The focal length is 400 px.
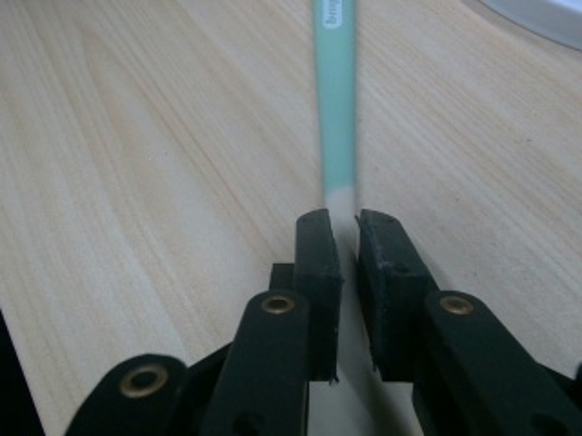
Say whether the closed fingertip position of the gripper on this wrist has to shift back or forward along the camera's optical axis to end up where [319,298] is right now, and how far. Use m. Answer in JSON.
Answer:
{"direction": "back", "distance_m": 0.039}

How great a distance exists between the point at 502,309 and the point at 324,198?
2.31 inches

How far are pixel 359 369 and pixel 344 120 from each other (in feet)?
0.25

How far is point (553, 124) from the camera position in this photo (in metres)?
0.12

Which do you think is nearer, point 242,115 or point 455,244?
point 455,244

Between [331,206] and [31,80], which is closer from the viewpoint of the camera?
[331,206]

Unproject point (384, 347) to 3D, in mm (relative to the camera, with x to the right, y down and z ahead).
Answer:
(17, 24, 73)

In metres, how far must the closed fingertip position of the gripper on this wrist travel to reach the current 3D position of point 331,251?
0.03

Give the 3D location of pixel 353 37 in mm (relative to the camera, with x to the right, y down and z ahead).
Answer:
(23, -66, 144)

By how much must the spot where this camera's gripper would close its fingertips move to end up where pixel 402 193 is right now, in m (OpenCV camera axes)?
(0.020, -0.014, 0.008)

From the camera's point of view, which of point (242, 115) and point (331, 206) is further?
point (242, 115)

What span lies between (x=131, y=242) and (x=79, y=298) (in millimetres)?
23

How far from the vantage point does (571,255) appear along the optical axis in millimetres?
105

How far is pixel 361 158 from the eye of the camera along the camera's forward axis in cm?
12.6

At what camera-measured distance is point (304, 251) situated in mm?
79

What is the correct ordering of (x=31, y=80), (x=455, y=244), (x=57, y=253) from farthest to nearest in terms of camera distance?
(x=31, y=80) > (x=57, y=253) > (x=455, y=244)

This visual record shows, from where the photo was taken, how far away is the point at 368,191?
0.12 metres

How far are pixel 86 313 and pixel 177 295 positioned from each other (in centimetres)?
2.9

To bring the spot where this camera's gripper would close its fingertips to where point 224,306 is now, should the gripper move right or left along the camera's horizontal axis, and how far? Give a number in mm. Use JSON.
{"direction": "left", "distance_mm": 34}

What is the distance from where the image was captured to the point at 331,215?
0.344 ft

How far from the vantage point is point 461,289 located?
107 millimetres

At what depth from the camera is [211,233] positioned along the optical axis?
0.12 meters

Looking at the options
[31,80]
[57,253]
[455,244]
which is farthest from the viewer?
[31,80]

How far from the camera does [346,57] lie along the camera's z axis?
0.14 meters

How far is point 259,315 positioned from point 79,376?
0.261 ft

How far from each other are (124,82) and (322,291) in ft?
0.41

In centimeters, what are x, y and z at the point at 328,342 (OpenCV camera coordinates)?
(0.7, 2.4, 7.5)
